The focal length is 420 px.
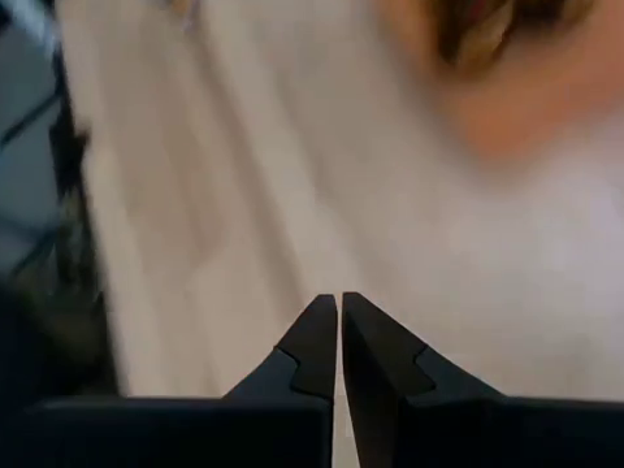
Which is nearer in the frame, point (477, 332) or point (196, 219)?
point (477, 332)

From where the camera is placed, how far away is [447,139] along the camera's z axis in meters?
0.275

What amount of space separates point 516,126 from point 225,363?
0.830ft

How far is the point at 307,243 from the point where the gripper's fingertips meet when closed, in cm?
19.4

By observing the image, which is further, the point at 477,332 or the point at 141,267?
the point at 141,267

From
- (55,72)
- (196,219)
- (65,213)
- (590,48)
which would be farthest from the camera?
(55,72)

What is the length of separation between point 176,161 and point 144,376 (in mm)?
185

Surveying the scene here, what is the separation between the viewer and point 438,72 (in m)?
0.286

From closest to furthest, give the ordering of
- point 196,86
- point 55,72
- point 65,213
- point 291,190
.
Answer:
1. point 291,190
2. point 196,86
3. point 65,213
4. point 55,72

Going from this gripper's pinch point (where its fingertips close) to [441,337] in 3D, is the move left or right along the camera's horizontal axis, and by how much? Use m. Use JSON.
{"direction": "right", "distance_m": 0.070}

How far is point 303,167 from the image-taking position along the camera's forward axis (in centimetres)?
31.6

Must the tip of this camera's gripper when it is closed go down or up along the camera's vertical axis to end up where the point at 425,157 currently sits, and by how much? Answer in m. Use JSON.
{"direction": "up", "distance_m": 0.069}

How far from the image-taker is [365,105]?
0.305 m

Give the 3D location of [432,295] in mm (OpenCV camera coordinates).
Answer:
(73, 38, 260)

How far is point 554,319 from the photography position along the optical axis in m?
0.231

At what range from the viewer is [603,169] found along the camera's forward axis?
23.5cm

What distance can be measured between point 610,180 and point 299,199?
18.9cm

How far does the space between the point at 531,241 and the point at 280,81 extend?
0.724 ft

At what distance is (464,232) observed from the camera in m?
0.259

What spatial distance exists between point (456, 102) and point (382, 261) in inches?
4.51

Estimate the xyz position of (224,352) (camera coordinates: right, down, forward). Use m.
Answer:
(-0.066, 0.089, 0.313)

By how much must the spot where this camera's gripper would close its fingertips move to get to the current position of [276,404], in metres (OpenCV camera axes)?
(-0.010, -0.005, -0.074)

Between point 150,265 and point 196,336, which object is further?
point 150,265

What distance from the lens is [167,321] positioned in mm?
341

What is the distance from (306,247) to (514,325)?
140mm

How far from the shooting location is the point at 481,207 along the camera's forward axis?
0.846 feet

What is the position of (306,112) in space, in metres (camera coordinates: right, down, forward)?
(-0.005, -0.094, 0.325)
